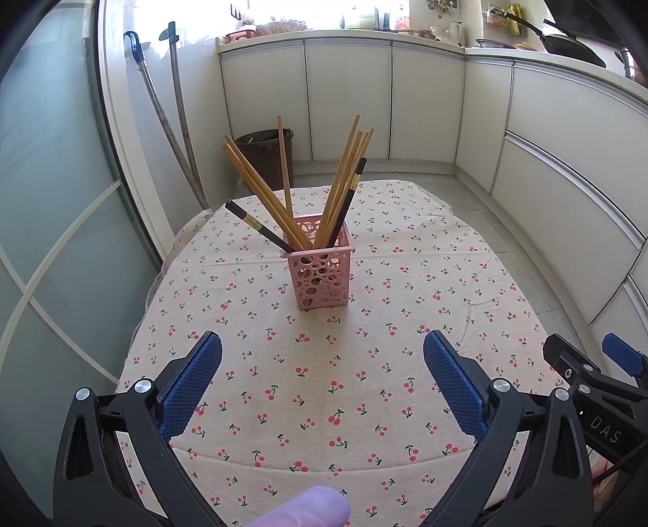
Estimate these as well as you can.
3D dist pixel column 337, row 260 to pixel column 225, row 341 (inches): 6.9
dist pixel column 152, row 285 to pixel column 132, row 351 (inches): 5.6
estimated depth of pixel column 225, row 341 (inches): 11.4
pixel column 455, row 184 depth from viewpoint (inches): 46.5
